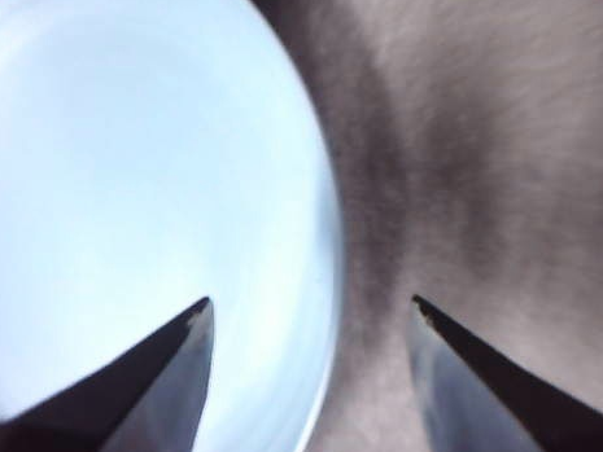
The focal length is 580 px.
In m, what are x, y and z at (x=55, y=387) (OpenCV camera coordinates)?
(-0.094, 0.062, 0.231)

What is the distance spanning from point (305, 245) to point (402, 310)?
3.6 cm

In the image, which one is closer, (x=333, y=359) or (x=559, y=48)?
(x=559, y=48)

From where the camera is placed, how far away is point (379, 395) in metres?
0.173

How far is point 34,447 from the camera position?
0.061 metres

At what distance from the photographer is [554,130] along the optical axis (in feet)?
0.491

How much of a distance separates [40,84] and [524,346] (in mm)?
197

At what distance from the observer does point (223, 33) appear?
19.3 cm

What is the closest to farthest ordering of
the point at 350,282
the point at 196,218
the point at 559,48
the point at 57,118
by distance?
the point at 559,48 < the point at 350,282 < the point at 196,218 < the point at 57,118

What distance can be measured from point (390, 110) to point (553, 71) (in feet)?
0.145

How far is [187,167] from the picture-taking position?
20.1 cm

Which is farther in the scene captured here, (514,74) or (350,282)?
(350,282)

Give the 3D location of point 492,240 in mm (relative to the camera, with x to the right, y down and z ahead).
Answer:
(52, 4, 158)

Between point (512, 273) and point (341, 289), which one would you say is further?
point (341, 289)

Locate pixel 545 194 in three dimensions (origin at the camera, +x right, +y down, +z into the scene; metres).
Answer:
(0.064, -0.008, 0.151)

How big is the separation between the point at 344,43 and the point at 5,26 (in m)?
0.141

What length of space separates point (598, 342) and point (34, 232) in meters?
0.201

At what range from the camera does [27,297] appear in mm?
237

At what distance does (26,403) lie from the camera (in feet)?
0.780

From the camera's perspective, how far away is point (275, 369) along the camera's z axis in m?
0.188

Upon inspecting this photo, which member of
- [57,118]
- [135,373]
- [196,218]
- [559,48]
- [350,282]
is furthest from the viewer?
[57,118]

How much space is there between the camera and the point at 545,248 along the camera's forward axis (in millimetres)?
152

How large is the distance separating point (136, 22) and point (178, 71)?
1.04 inches
